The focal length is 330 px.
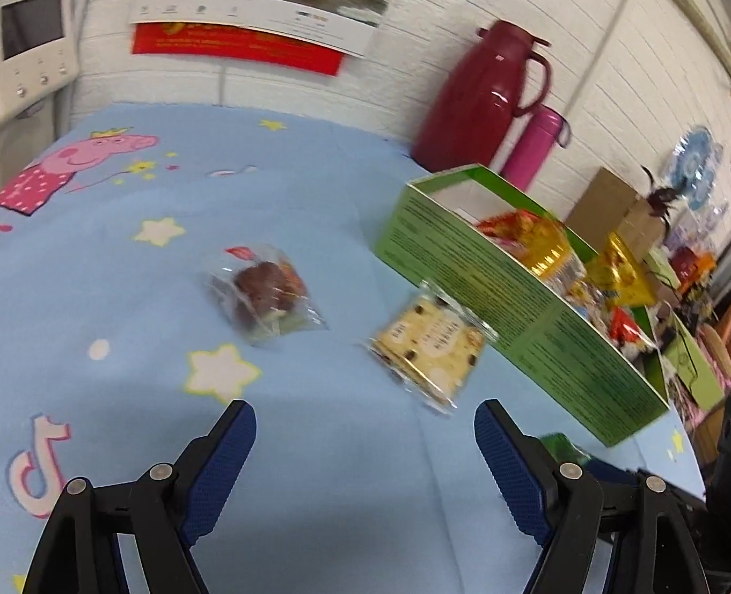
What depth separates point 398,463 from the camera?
0.504 feet

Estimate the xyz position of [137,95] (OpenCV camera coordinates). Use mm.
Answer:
(-386, -351, 384)

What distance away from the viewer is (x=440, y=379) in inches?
7.47

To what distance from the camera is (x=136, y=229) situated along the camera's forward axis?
0.665ft

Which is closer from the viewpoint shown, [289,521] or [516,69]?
[289,521]

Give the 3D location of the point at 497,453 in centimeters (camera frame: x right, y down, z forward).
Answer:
(4.2, 4.9, 9.0)

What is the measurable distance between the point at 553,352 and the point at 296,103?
0.524 metres

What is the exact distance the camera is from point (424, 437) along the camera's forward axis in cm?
17.0

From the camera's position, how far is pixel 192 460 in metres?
0.071

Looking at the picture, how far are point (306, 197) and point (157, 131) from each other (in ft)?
0.818

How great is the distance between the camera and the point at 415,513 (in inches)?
5.38

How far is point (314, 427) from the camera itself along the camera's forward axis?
6.06 inches

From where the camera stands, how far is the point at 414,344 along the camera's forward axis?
20.0cm

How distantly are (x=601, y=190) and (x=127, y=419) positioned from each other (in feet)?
3.166

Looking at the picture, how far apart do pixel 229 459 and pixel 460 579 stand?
13.1 centimetres

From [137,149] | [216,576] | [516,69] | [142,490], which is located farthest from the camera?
[516,69]

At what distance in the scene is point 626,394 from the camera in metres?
0.185

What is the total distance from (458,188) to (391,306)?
20.4 centimetres

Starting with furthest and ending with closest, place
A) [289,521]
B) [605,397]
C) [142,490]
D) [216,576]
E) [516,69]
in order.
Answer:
[516,69]
[605,397]
[289,521]
[216,576]
[142,490]

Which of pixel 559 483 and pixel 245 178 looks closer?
pixel 559 483

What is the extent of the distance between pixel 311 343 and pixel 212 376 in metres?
0.061

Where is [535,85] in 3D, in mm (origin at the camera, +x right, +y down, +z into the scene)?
(341, -433, 502)

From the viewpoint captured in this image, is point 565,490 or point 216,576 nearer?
point 565,490
